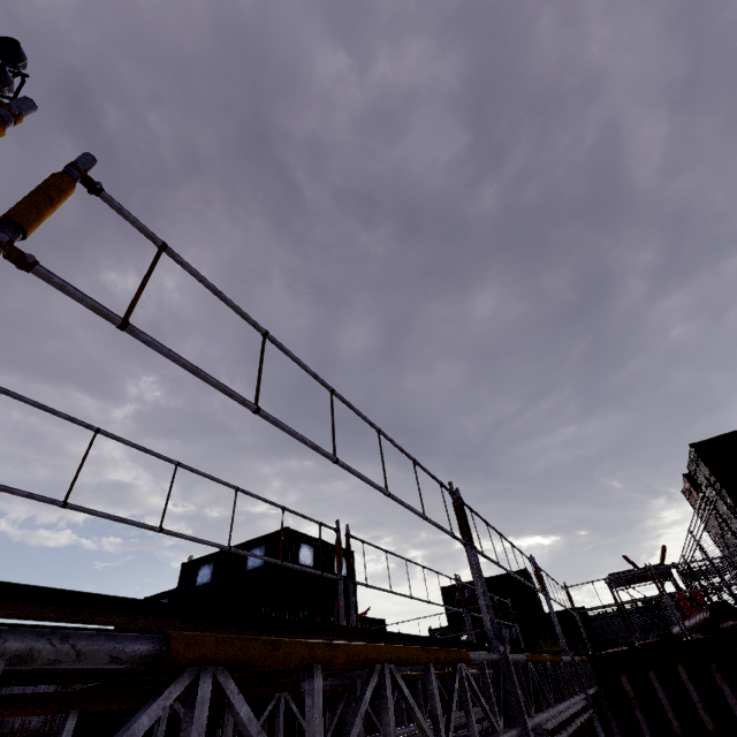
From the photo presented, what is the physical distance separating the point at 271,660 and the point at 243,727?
6.3 inches

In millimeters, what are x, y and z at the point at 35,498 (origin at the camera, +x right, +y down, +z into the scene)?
(-1815, 705, 2006)

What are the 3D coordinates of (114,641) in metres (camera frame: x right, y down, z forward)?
(-0.57, 0.62, 0.83)

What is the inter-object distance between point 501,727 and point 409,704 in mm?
1315

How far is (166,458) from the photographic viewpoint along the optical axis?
9.14ft

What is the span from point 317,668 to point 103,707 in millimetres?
1468

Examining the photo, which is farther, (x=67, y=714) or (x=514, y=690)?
(x=514, y=690)

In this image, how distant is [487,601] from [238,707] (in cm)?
300

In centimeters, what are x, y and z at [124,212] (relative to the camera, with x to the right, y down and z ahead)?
(-95, -61, 144)

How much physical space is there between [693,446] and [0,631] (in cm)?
1716

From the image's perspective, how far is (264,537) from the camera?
15023mm

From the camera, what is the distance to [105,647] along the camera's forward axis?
0.81m

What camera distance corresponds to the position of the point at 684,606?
11891 millimetres

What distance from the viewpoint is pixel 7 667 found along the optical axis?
27.3 inches

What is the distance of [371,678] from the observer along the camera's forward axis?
60.8 inches

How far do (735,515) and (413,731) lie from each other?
8191mm

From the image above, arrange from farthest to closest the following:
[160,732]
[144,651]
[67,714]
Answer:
1. [160,732]
2. [67,714]
3. [144,651]

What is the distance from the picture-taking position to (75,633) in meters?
0.78

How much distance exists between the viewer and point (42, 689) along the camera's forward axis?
13.3 m

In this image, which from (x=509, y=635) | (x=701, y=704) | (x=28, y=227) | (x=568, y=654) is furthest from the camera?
(x=509, y=635)

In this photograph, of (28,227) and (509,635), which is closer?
(28,227)

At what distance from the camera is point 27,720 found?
1281 centimetres
